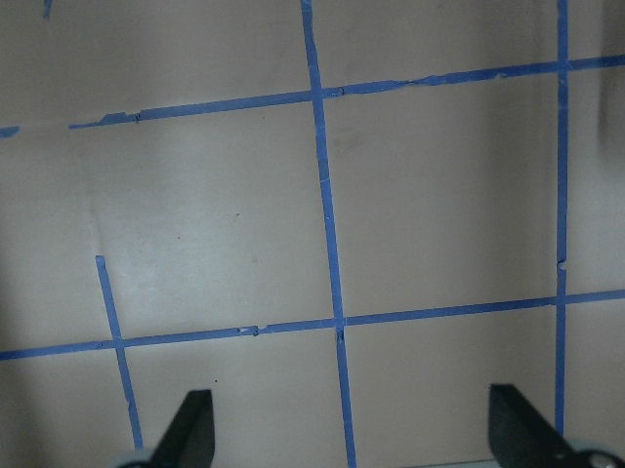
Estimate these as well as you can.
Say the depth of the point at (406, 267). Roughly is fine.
48 cm from the camera.

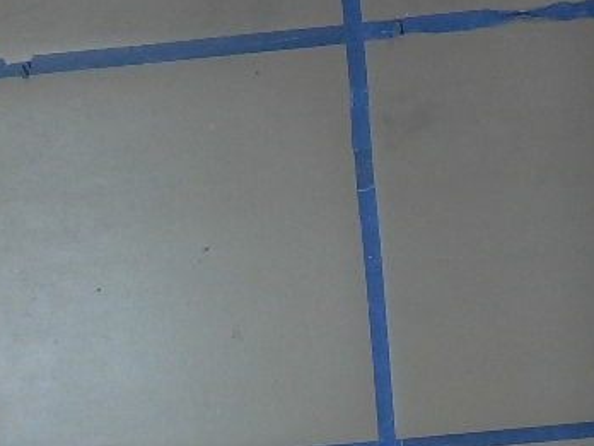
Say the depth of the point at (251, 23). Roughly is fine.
44 cm from the camera.

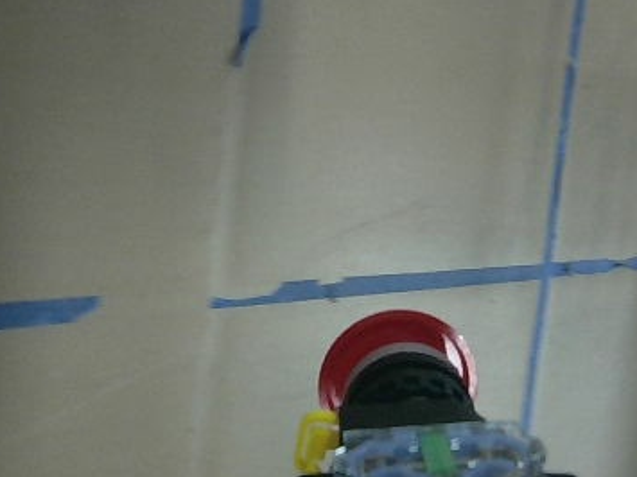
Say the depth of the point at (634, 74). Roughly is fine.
56 cm from the camera.

